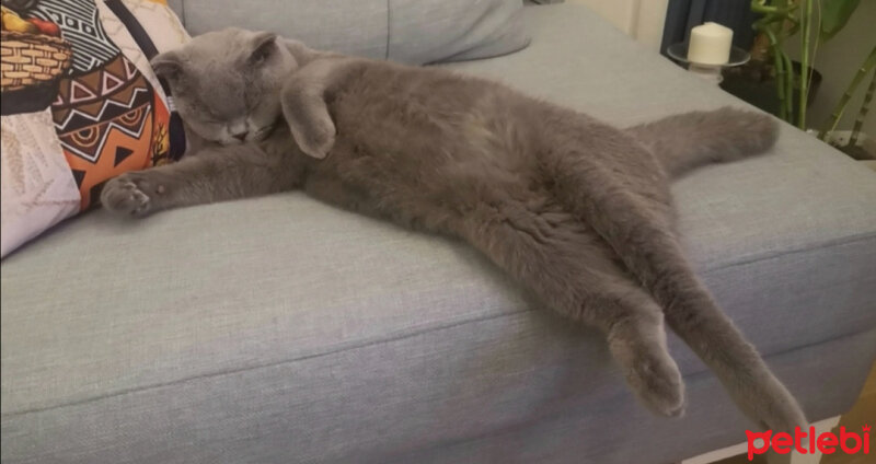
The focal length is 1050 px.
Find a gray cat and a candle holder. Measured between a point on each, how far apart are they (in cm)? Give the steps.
Gray cat: at (473, 188), depth ≈ 88.3 cm
Candle holder: at (707, 69), depth ≈ 142.9 cm
Difference across the image ≈ 38.6 cm
Depth difference = 142.9 - 88.3 = 54.6 cm
Distance = √(difference across the image² + depth difference²) = √(38.6² + 54.6²) = 66.9 cm
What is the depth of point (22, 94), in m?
0.84
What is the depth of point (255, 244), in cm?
87.3
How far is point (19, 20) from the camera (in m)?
0.87
